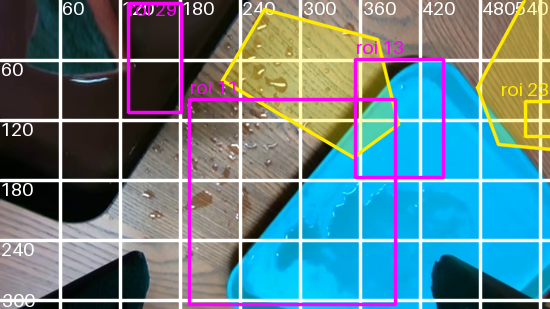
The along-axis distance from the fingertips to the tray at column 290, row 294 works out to fifteen centimetres.
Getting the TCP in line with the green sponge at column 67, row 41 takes thirteen centimetres left and six centimetres up.
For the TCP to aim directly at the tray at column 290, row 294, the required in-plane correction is zero centimetres right and nineteen centimetres down.
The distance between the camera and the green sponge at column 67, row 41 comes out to sixteen centimetres.
